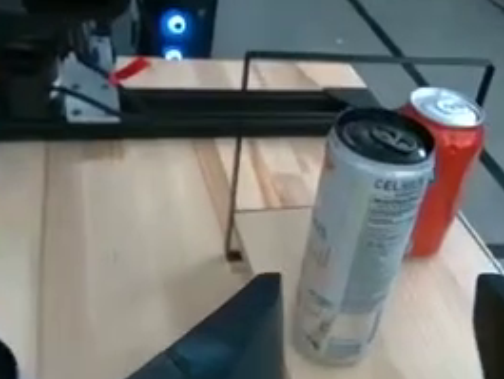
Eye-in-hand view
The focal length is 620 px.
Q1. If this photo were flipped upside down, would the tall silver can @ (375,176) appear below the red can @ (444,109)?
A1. no

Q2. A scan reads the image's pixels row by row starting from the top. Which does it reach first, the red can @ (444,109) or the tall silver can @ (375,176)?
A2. the red can

